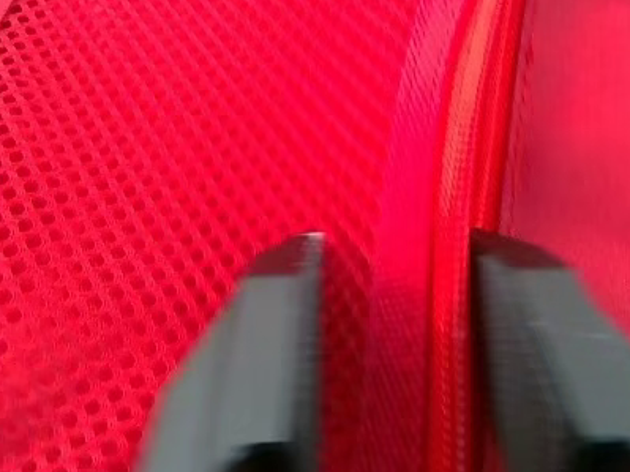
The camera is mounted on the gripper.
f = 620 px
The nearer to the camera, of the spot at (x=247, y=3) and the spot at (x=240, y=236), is the spot at (x=240, y=236).
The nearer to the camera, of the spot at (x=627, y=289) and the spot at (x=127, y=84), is the spot at (x=627, y=289).
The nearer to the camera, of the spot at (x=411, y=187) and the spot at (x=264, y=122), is the spot at (x=411, y=187).
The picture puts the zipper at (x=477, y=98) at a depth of 103 millimeters.
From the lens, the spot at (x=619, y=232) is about 105 millimeters away.
